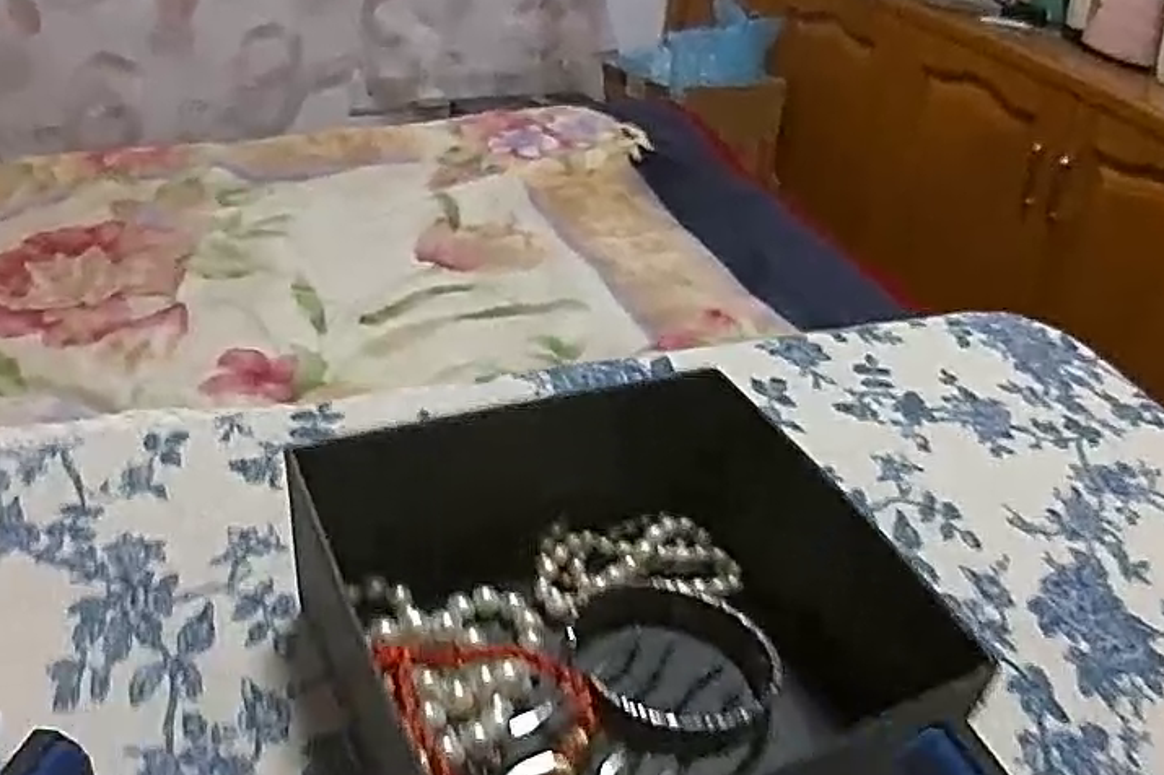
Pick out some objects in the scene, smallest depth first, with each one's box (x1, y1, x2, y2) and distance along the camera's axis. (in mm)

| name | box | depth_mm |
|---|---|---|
| black bangle | [568, 585, 783, 757] | 231 |
| wooden cabinet | [882, 29, 1076, 313] | 1452 |

